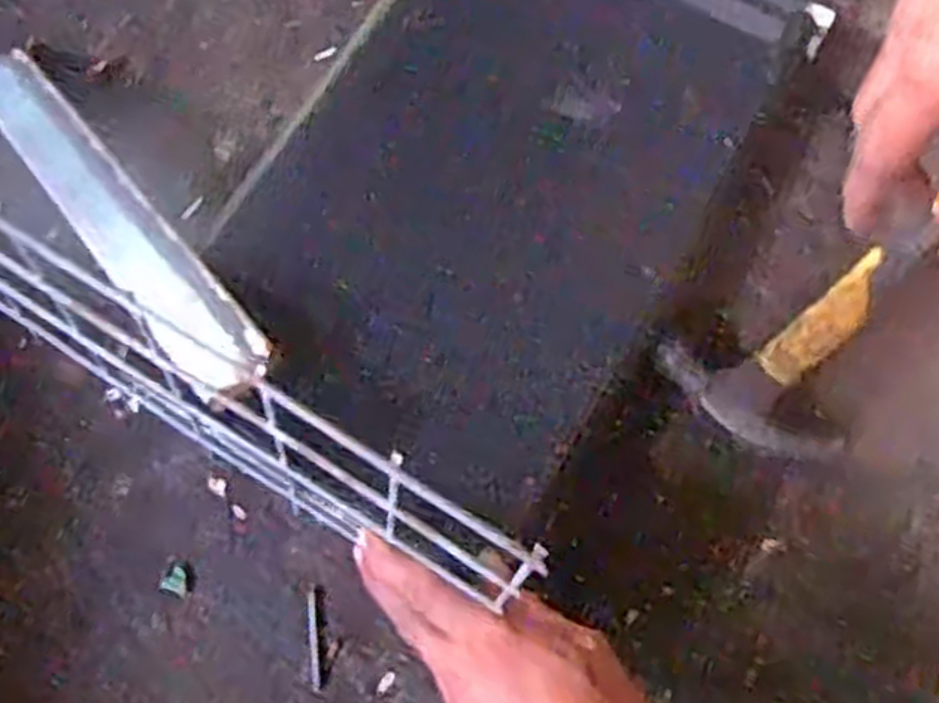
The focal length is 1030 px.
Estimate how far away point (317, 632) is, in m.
0.498
